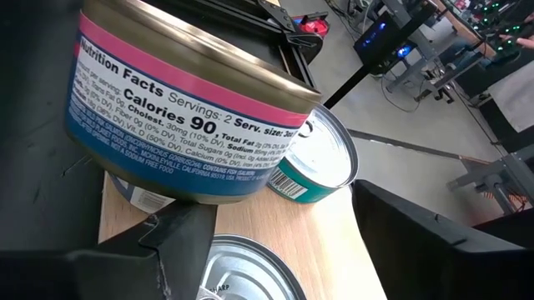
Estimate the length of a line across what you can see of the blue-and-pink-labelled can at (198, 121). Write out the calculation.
Physical size ≈ 6.4 cm
Opposite edges: (74, 61), (279, 161)
Size in pixels = √((279 - 74)² + (161 - 61)²) = 228 px
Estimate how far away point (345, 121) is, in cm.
209.8
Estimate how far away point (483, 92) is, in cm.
361.2
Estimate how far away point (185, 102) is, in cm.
6.6
